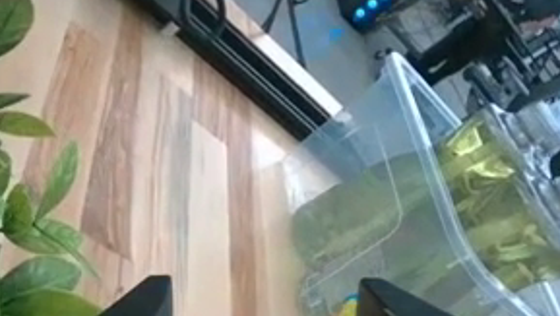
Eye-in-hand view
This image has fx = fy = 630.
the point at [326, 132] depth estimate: 62.2 cm
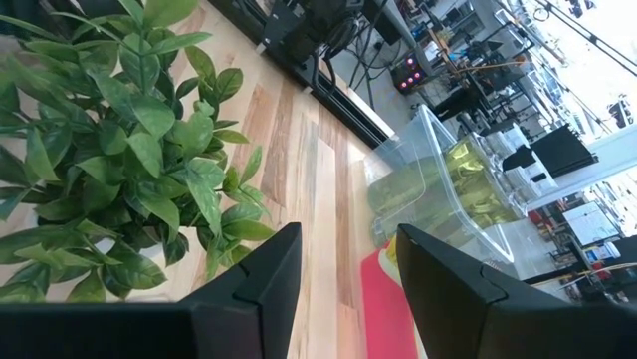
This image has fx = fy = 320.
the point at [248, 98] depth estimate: 45.7 cm
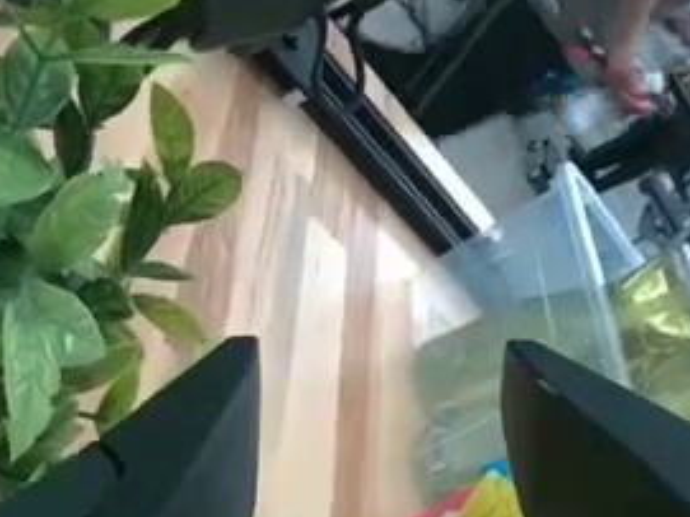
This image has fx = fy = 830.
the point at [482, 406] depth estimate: 53.6 cm
